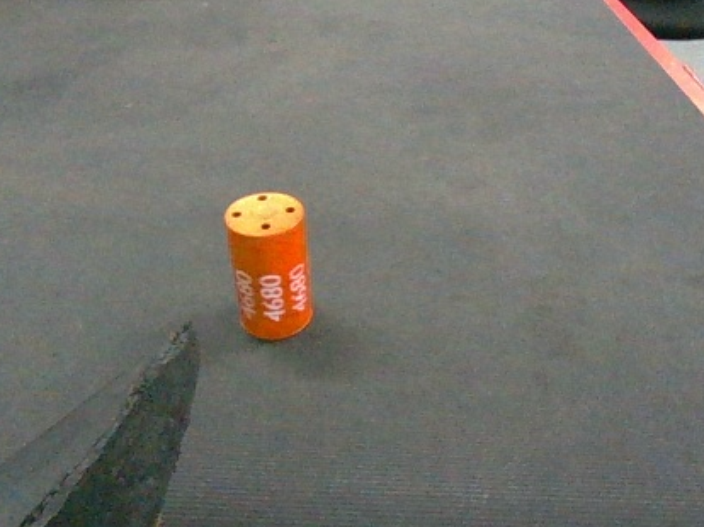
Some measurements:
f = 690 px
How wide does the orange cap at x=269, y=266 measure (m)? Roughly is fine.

Roughly 0.04 m.

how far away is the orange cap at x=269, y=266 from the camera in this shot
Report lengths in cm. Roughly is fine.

About 39 cm.

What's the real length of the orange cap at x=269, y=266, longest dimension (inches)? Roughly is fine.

It's about 4 in long.

